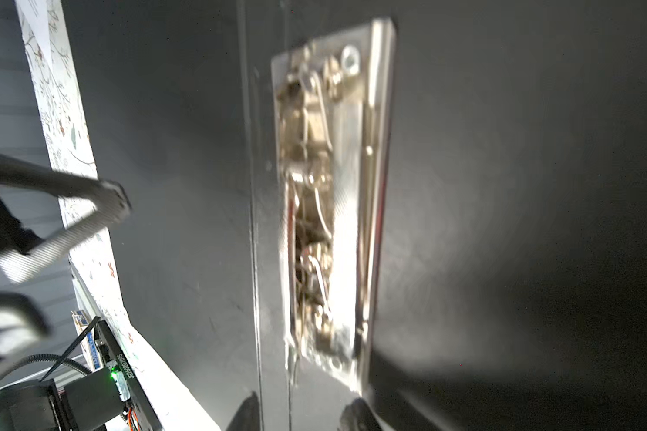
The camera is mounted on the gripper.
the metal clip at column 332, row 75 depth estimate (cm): 7.9
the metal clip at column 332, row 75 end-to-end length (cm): 10.0
